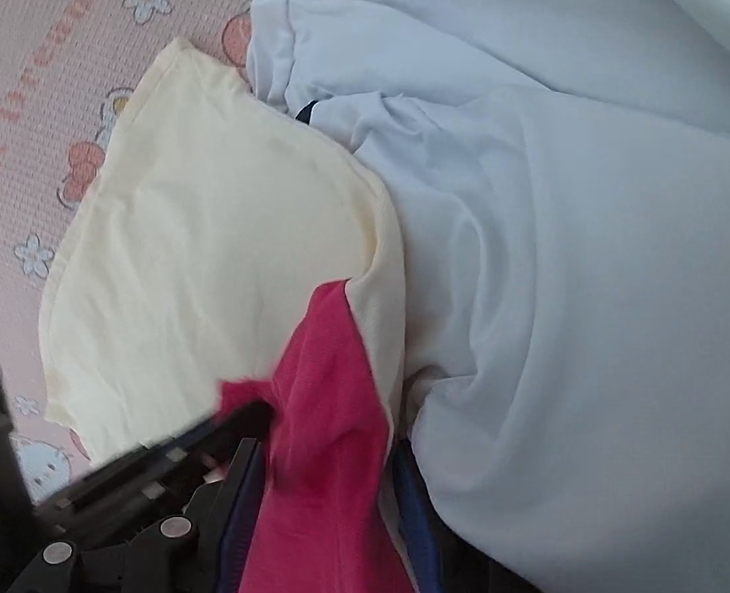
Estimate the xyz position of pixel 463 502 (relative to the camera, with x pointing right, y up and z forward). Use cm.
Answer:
(2.3, -4.6, 8.2)

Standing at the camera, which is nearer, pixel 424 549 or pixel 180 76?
pixel 424 549

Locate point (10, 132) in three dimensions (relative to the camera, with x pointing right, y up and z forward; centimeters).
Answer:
(-32.3, 16.7, 24.9)

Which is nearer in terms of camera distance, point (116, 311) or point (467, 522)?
point (467, 522)

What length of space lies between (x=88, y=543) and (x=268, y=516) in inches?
2.46

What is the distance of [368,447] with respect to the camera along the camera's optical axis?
11.1cm

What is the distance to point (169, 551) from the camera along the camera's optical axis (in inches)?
2.32

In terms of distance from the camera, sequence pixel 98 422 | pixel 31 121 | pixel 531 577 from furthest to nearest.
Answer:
pixel 98 422 > pixel 31 121 > pixel 531 577

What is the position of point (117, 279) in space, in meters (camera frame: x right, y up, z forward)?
(-0.219, 0.019, 0.316)

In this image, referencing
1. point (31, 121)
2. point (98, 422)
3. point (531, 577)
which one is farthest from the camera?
point (98, 422)

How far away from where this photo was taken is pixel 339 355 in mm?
112

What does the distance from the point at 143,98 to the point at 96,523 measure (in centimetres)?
32.5

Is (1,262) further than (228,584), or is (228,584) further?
(1,262)

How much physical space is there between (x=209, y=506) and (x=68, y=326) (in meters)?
0.407

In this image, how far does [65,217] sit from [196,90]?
19.5 centimetres

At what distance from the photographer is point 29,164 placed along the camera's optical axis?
0.275 m

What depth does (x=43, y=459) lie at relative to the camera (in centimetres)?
47.8

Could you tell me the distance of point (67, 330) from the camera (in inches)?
14.36

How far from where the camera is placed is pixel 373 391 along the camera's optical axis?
0.368 feet

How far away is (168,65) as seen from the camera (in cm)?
26.4

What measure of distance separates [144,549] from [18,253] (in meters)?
0.431

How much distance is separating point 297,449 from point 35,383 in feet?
1.757

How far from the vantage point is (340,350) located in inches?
4.43
